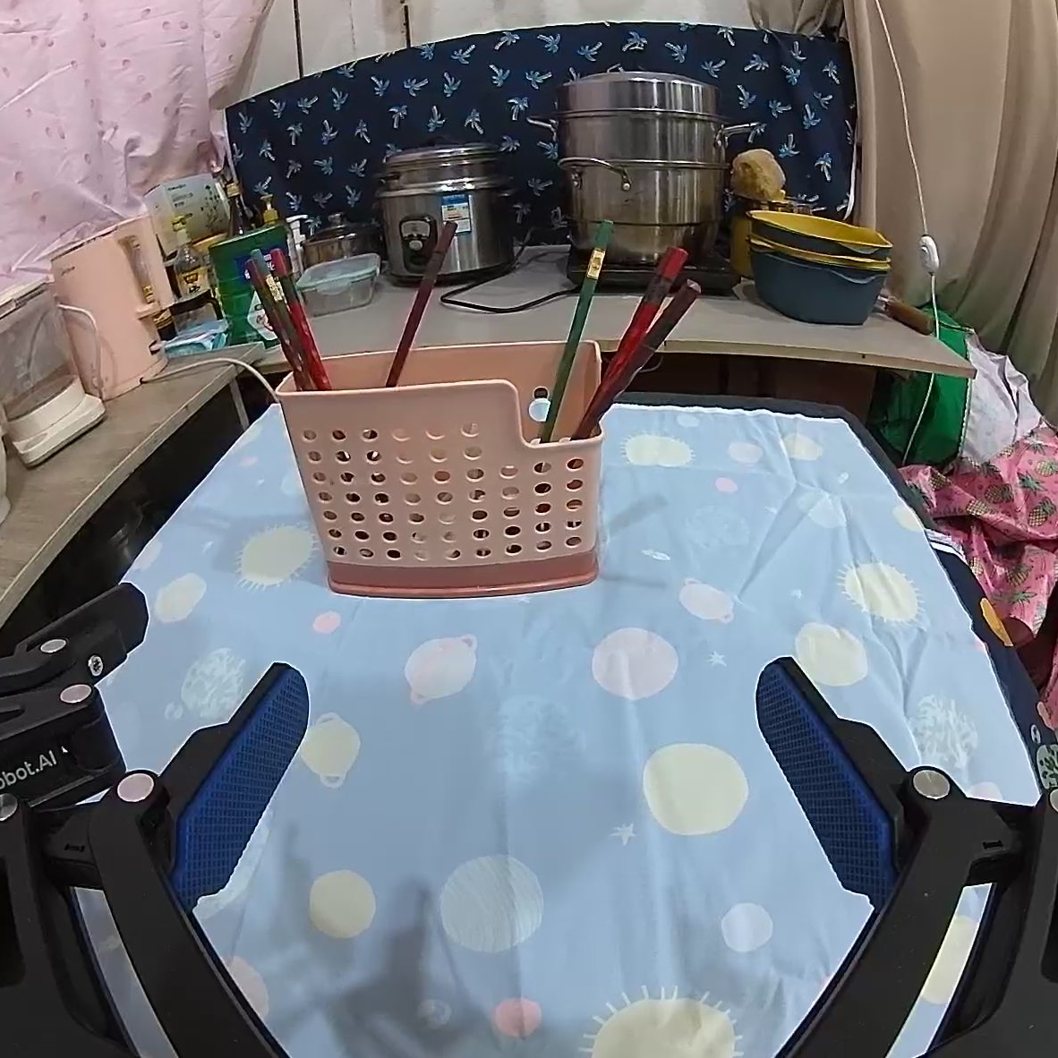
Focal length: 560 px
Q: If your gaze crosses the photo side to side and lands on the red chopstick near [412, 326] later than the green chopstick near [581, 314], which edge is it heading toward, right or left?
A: Left.
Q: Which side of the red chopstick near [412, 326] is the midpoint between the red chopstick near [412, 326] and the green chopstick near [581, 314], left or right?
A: Right.
